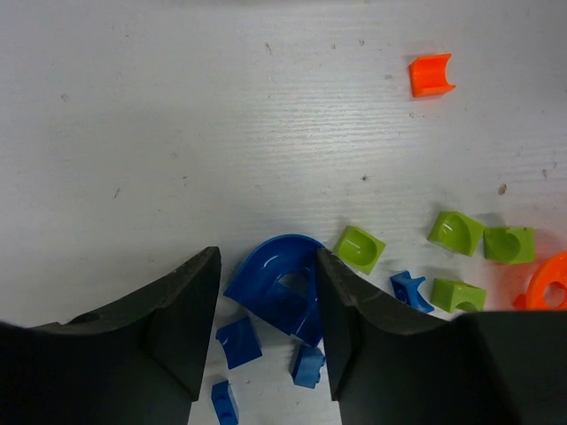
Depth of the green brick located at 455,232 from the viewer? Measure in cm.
15.9 centimetres

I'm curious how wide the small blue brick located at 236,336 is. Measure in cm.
1.6 centimetres

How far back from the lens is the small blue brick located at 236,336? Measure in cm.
15.1 centimetres

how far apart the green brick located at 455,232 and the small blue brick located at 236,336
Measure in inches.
4.3 inches

